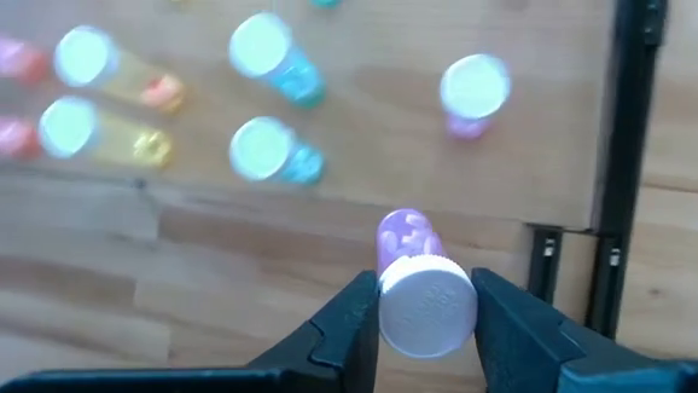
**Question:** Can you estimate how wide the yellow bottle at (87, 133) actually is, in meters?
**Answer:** 0.026m

